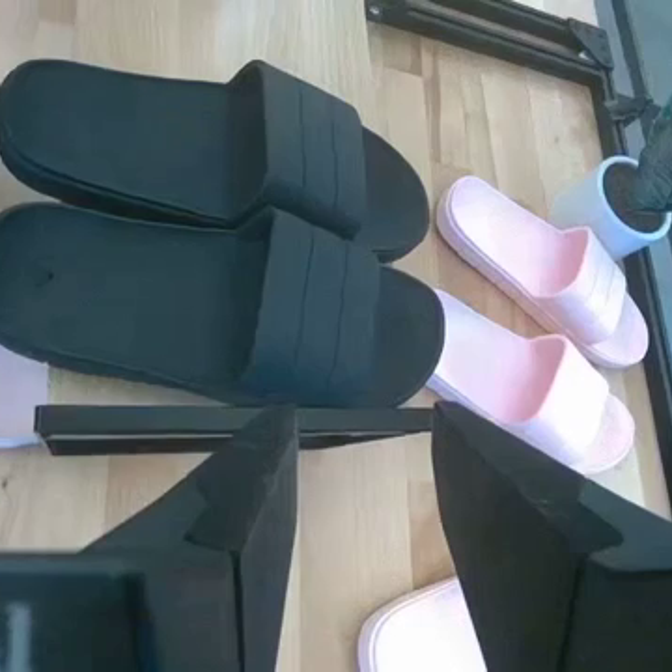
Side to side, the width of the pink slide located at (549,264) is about 0.097m.
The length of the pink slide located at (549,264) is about 0.256m.
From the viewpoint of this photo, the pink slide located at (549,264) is 0.587m away.
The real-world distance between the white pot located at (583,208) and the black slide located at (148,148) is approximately 0.463m.
